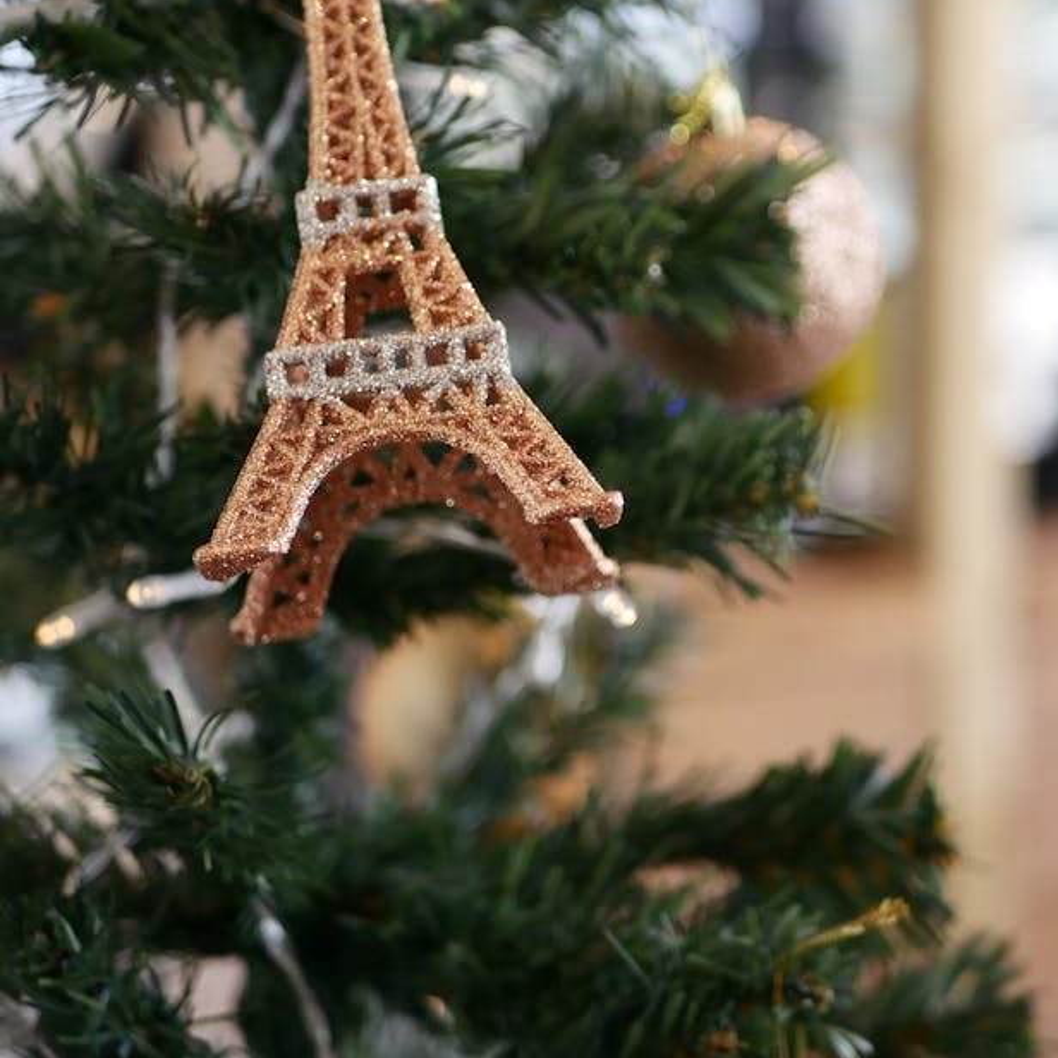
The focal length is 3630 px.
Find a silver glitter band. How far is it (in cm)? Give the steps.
Pixel: (390, 363)
Endpoints: (265, 375), (507, 352)
Apparent size = sqrt((507 - 265)**2 + (375 - 352)**2) = 243 px
Actual size ~ 3.5 cm
Depth = focal length * actual size / apparent size = 3630 * 3.5 / 243 = 52.3 cm
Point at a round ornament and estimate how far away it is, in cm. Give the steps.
Pixel: (818, 268)
Endpoints: (753, 402), (808, 133)
Apparent size = sqrt((808 - 753)**2 + (402 - 133)**2) = 275 px
Actual size ~ 5.3 cm
Depth = focal length * actual size / apparent size = 3630 * 5.3 / 275 = 70.0 cm
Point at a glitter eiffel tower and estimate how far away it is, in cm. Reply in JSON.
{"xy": [373, 270], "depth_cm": 54.3}
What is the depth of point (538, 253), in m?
0.58
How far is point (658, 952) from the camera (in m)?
0.56
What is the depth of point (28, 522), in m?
0.58
